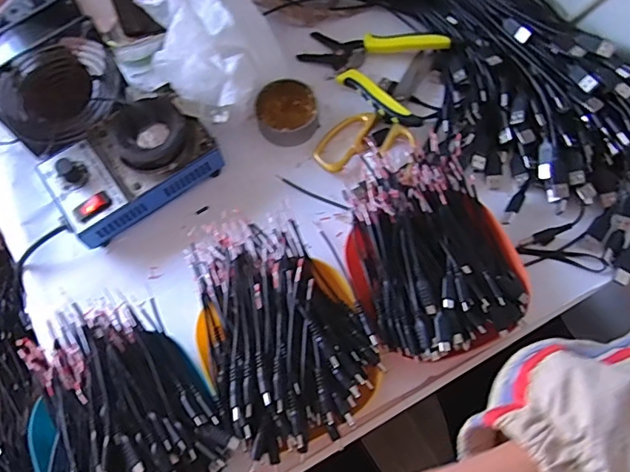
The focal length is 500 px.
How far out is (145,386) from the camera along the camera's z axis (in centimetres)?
37.5

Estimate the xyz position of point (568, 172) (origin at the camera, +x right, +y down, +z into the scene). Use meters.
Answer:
(0.230, -0.058, 0.462)

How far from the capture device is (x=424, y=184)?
43.2 cm

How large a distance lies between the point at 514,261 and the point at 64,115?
0.437 m

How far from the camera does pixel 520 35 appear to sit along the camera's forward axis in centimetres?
50.3

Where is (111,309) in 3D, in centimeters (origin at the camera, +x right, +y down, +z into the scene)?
(-16.8, 6.0, 40.8)

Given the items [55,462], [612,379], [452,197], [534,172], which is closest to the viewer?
[612,379]

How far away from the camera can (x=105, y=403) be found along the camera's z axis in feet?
1.197

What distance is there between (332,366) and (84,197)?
271 millimetres

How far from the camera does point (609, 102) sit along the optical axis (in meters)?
0.457

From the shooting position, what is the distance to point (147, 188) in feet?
1.467

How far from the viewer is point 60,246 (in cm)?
46.5

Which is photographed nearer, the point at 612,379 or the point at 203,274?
the point at 612,379

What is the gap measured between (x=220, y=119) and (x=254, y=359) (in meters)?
0.223

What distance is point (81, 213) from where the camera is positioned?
43.8 cm

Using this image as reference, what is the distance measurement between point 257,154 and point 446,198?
19.5 centimetres

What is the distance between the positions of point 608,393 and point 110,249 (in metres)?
0.409

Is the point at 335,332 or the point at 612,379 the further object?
the point at 335,332

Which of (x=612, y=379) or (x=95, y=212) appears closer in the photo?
(x=612, y=379)

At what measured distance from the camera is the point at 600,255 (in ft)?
1.495

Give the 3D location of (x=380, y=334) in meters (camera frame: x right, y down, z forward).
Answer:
(0.051, 0.079, 0.404)

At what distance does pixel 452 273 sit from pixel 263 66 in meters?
0.275

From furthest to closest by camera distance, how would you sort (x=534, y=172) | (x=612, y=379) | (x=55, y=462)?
(x=534, y=172) → (x=55, y=462) → (x=612, y=379)
